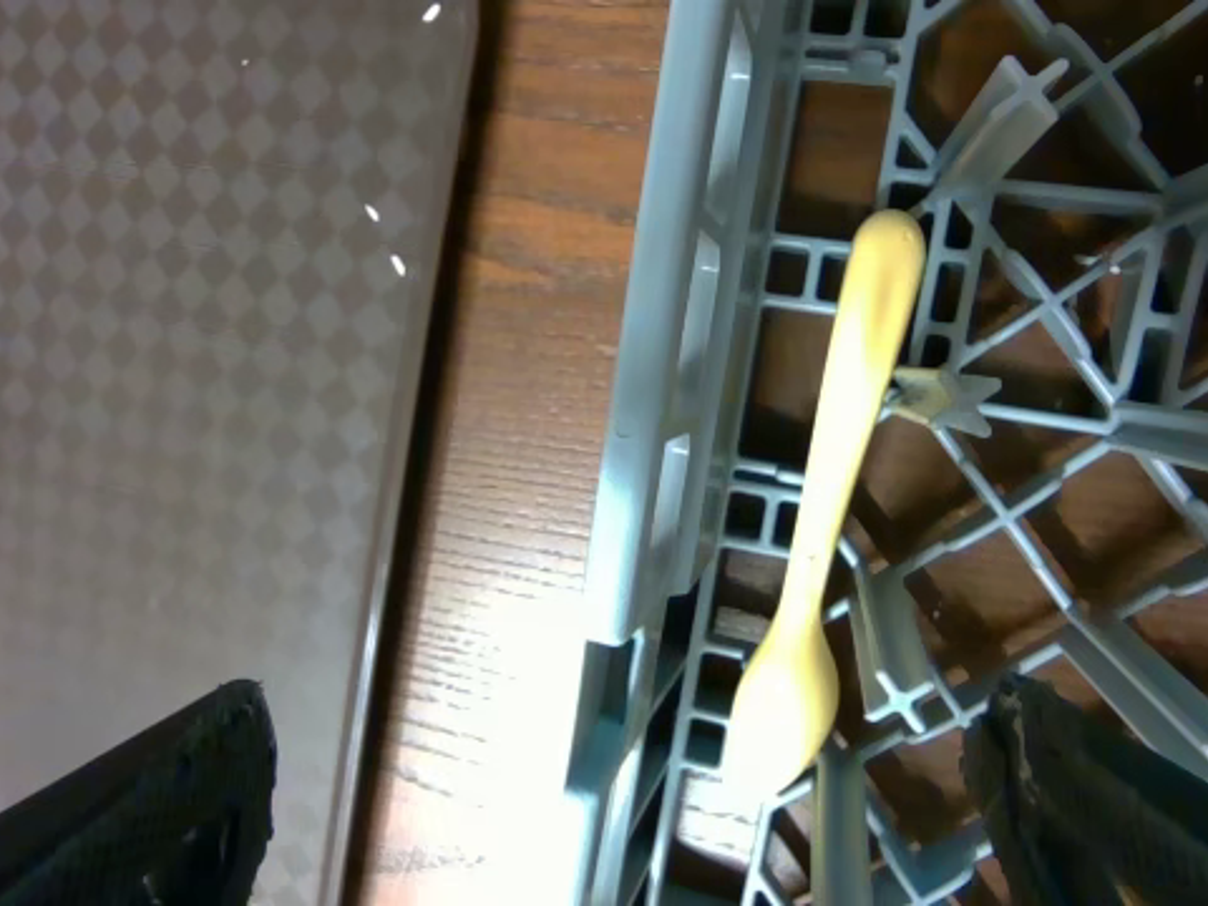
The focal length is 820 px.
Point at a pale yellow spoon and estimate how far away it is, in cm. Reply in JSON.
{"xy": [783, 708], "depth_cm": 20.9}
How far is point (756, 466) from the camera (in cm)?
22.0
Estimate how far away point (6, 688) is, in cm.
31.6
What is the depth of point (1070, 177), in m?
0.20
